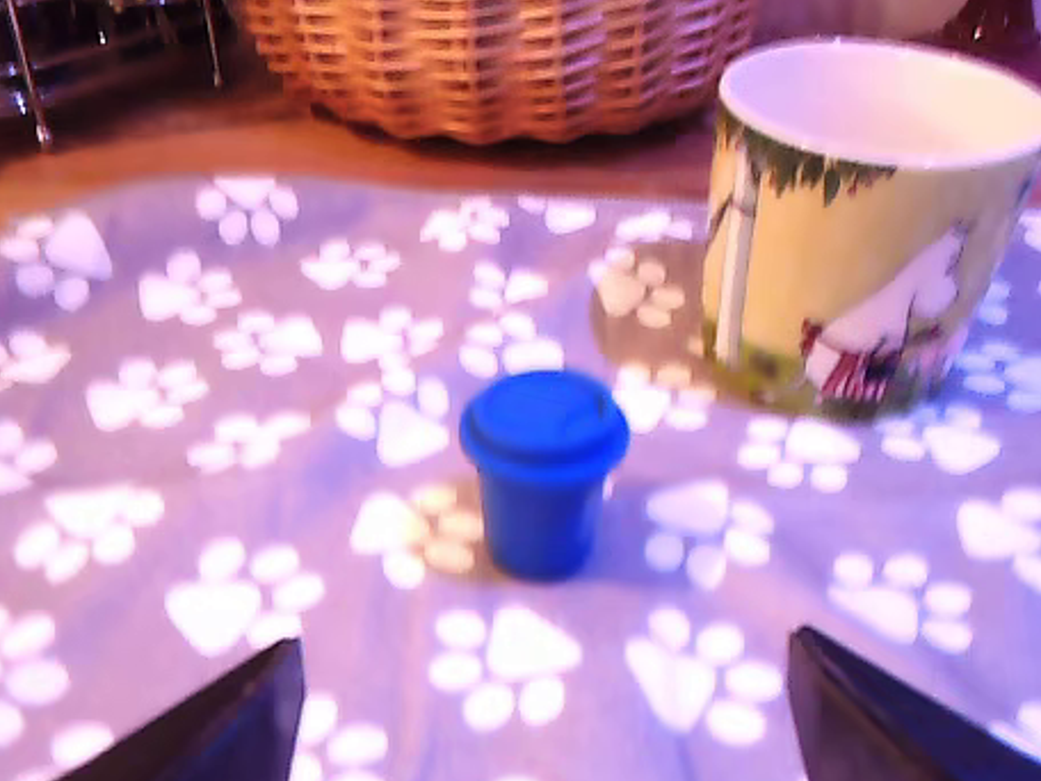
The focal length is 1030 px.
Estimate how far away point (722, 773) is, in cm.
19.4
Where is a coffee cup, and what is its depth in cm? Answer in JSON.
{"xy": [870, 220], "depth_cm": 24.1}
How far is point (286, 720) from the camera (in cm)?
12.0
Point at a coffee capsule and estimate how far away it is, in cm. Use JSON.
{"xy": [546, 469], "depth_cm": 20.8}
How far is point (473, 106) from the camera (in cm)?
39.4
